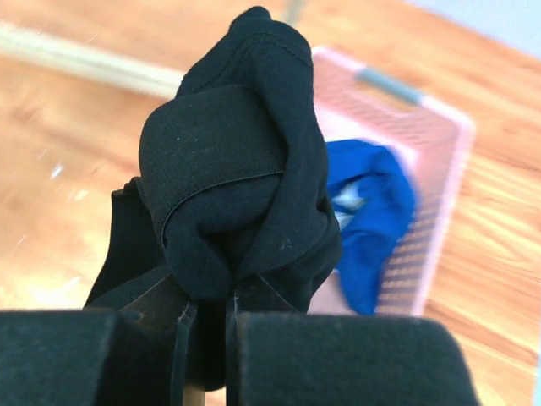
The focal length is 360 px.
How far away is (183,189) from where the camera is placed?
0.309 feet

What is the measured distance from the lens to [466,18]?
592 mm

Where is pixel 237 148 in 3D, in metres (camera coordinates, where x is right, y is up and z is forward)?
(-0.010, 0.015, 0.103)

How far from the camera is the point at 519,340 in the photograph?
47.1 centimetres

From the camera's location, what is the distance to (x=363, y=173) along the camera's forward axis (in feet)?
1.244

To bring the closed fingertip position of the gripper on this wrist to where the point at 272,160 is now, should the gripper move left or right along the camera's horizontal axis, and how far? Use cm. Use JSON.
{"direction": "right", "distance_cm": 2.1}

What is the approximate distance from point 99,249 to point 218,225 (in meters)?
0.344

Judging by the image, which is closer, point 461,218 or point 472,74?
point 461,218

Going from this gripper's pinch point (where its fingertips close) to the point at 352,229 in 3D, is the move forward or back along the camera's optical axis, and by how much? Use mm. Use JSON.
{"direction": "forward", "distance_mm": 228}

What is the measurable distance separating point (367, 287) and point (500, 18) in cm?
47.2

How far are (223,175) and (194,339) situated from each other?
0.044 meters

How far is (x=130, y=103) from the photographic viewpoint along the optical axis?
0.446m

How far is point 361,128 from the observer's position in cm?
50.4

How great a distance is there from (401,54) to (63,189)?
1.661 feet

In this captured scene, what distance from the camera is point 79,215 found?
396mm

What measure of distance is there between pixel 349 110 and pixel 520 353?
36.4 centimetres

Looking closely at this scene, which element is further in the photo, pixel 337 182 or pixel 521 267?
pixel 521 267

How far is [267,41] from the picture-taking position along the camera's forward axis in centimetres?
11.6

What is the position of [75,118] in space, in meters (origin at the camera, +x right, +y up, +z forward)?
(-0.240, 0.104, 0.425)

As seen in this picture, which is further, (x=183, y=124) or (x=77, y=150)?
(x=77, y=150)

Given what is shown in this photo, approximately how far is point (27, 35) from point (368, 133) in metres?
0.466

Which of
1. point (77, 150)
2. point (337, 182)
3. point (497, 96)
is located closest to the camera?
point (337, 182)

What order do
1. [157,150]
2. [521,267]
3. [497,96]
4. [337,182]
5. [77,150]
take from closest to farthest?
[157,150] < [337,182] < [77,150] < [521,267] < [497,96]

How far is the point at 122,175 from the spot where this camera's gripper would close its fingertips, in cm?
31.8

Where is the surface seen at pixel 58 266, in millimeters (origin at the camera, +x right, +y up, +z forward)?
(-232, -70, 376)

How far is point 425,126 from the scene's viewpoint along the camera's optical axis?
1.531 feet

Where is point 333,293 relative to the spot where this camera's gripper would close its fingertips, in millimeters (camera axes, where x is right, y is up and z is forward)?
(92, -87, 284)
